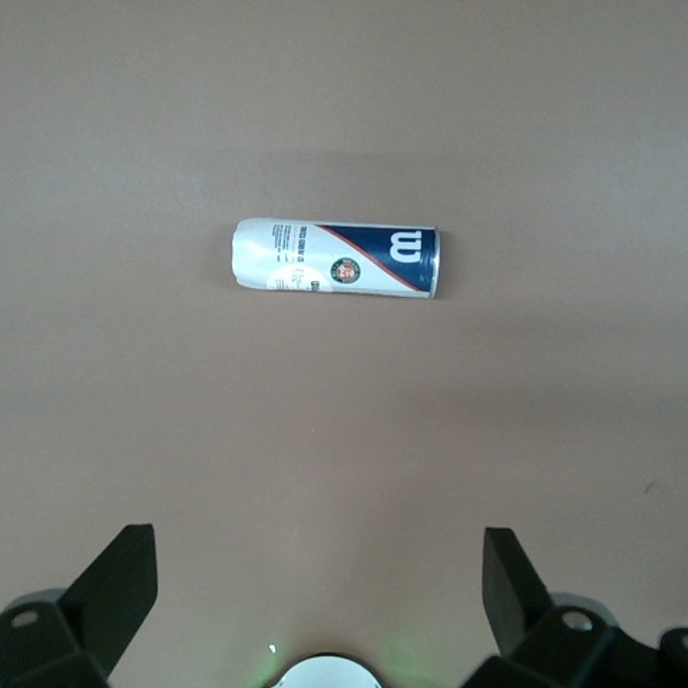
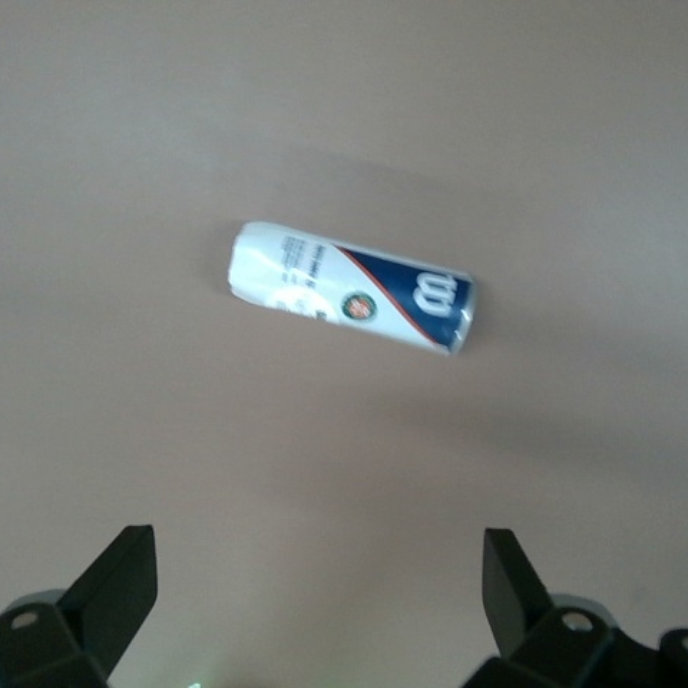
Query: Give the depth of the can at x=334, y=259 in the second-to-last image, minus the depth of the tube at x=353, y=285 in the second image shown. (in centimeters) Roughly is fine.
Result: 9cm
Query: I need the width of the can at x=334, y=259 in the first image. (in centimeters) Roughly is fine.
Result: 7cm
